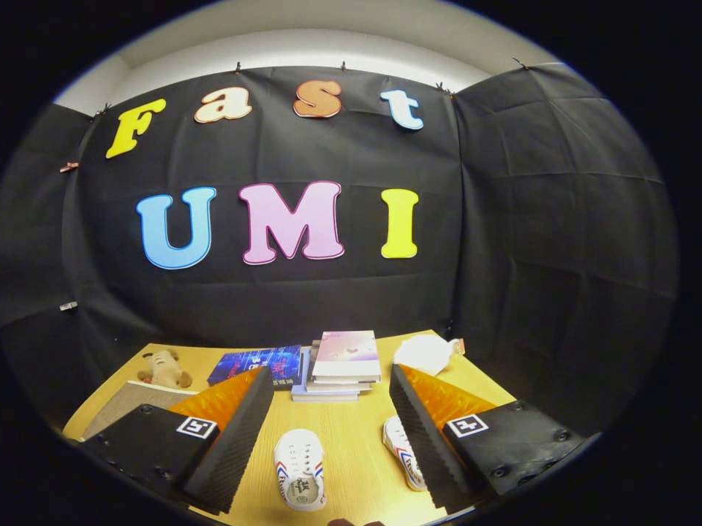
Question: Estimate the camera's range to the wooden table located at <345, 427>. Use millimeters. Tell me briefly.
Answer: From the lens, the wooden table located at <345, 427> is about 393 millimeters away.

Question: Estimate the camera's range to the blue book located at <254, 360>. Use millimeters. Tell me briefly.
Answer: From the lens, the blue book located at <254, 360> is about 591 millimeters away.

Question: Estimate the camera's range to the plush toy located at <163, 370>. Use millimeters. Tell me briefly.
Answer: From the lens, the plush toy located at <163, 370> is about 459 millimeters away.

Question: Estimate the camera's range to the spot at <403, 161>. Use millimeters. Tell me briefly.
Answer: From the lens, the spot at <403, 161> is about 866 millimeters away.

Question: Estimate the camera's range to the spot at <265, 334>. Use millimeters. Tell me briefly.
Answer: From the lens, the spot at <265, 334> is about 831 millimeters away.

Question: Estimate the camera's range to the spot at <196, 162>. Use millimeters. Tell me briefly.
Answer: From the lens, the spot at <196, 162> is about 670 millimeters away.

